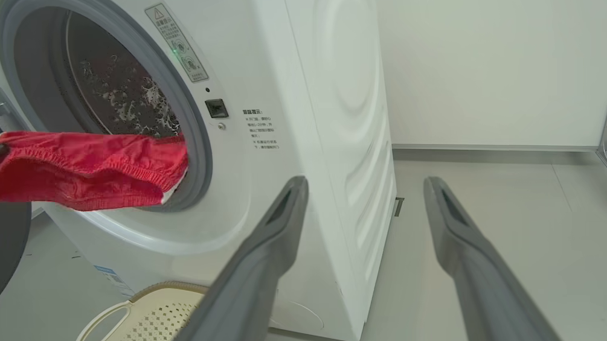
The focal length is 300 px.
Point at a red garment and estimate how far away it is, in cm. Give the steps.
Pixel: (87, 171)
Endpoints: (83, 210), (86, 133)
Span in pixels = √((86 − 83)² + (210 − 133)²) = 77 px
Physical span ≈ 9.2 cm
Depth = focal length × physical span / span in pixels = 300 × 9.2 / 77 = 35.8 cm
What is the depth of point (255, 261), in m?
0.08
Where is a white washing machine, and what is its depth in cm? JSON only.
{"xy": [135, 31], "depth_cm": 31.8}
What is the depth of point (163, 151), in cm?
39.0
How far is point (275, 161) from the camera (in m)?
0.34
